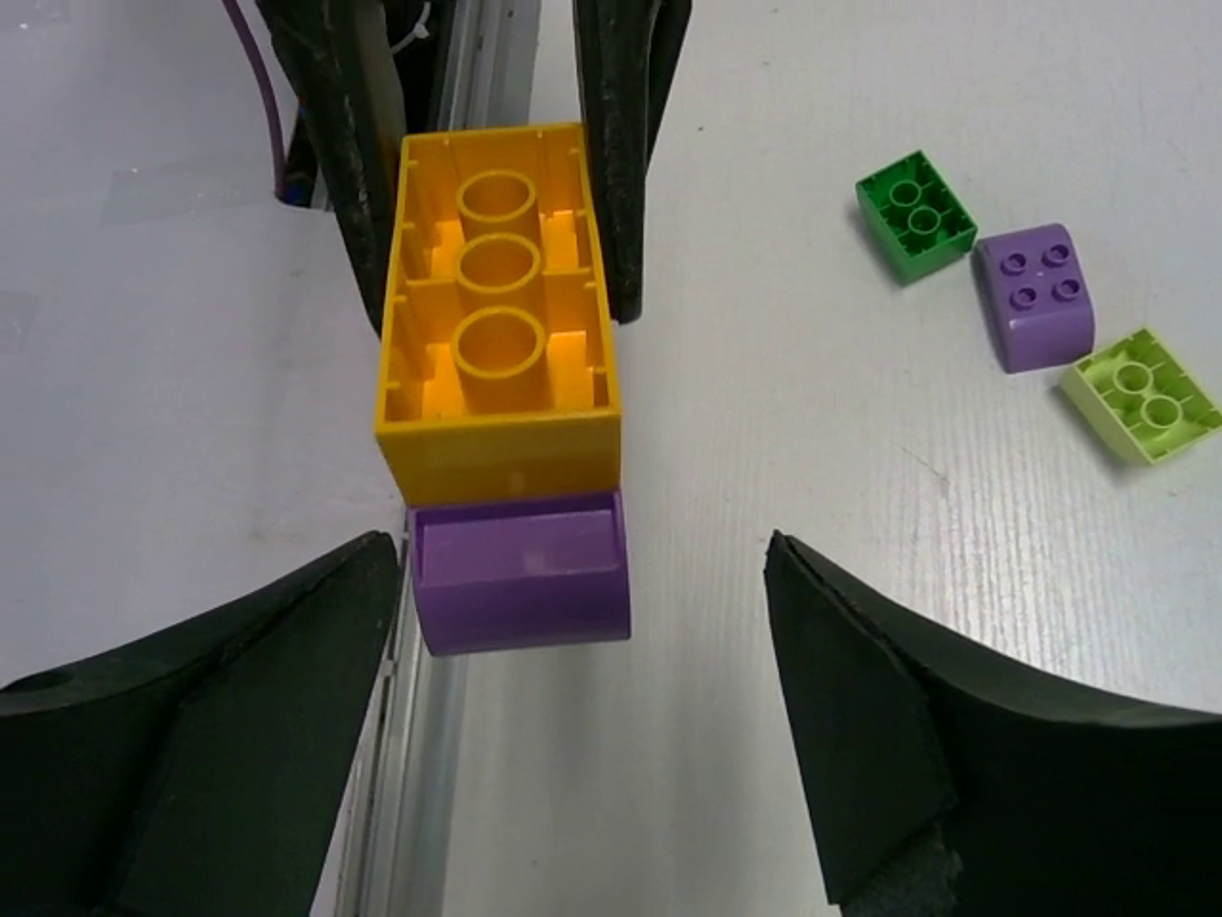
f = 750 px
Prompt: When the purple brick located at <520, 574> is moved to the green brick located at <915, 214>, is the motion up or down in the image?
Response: up

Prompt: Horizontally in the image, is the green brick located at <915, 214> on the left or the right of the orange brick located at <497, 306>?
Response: right

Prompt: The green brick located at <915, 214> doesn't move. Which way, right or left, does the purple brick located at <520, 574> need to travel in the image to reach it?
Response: right

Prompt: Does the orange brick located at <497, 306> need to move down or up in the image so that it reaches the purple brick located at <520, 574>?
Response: down

